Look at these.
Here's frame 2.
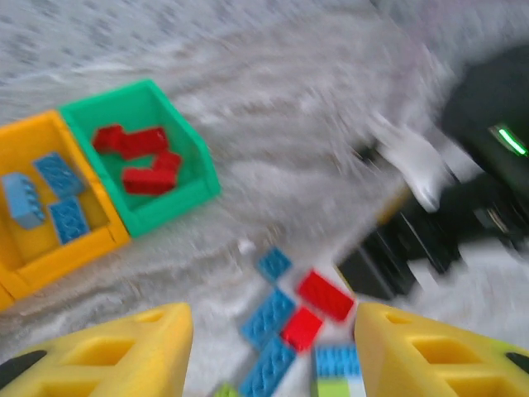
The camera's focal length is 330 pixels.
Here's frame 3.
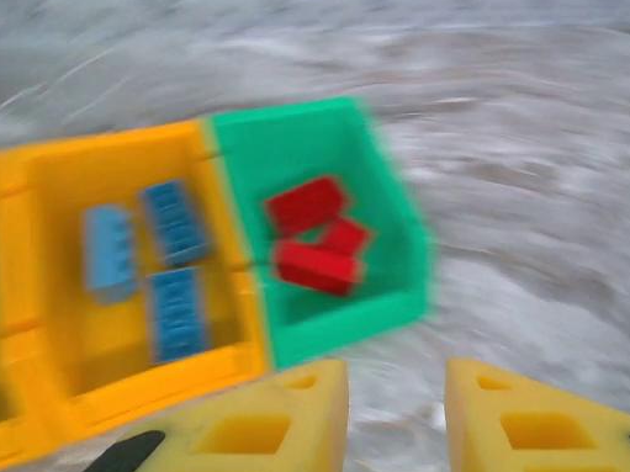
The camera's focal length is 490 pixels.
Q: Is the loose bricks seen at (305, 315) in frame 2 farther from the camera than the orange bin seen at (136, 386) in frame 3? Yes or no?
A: Yes.
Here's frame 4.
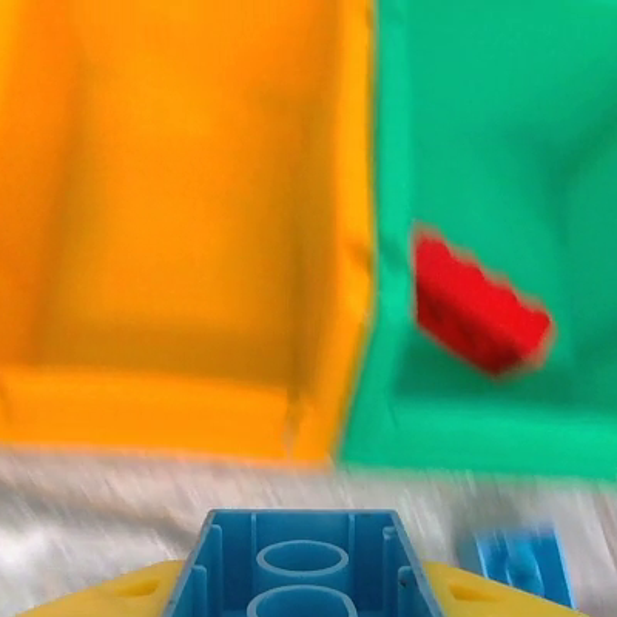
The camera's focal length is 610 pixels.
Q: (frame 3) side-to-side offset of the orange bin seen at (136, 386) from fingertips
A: Left by 15.1 cm.
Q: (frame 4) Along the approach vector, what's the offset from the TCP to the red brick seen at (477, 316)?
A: 14.1 cm.
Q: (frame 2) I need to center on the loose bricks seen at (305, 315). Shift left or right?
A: Right.
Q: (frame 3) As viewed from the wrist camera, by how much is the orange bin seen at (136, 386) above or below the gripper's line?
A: Down by 14.6 cm.
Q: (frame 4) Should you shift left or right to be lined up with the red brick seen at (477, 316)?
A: Right.
